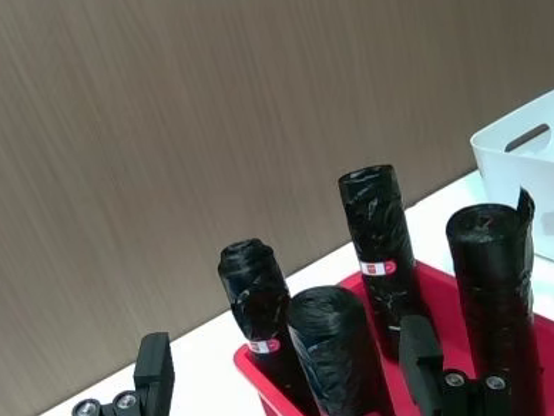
As far as I can tell, the point at column 171, row 299 is 60.4 centimeters from the camera.
The offset in depth of the point at column 462, row 19 relative to the point at column 91, row 134 is 16.6 centimeters.
The camera is separated from the point at column 443, row 13 by 67.0 centimeters.
The point at column 443, row 13 and the point at column 254, row 163 sit about 30.3 centimeters from each other.
In this image, the depth of the point at column 254, row 163 is roughly 60.7 centimeters.
The real-world distance between the point at column 462, row 19 and the point at column 322, row 254 is approximately 33.9 centimeters.
The point at column 167, row 269 has a depth from the camera of 59.2 centimeters.
The image puts the point at column 322, row 254 at a depth of 68.3 centimeters.
